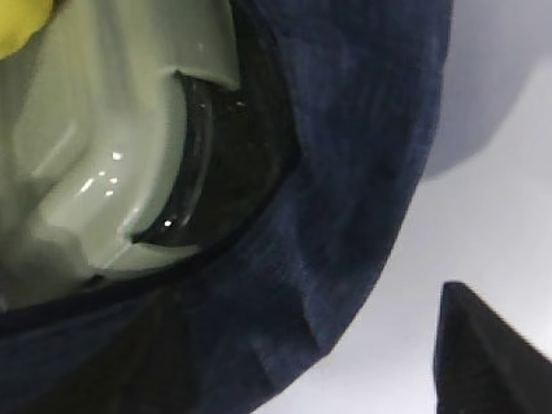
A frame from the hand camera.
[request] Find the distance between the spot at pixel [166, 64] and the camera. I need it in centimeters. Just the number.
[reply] 15.3
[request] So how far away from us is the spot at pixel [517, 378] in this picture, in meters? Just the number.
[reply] 0.083
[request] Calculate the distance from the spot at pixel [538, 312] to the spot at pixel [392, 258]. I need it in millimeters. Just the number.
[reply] 53
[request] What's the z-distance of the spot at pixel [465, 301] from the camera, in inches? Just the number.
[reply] 4.2
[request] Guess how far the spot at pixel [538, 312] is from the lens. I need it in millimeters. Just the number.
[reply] 177
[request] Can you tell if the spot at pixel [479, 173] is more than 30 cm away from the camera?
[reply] No.
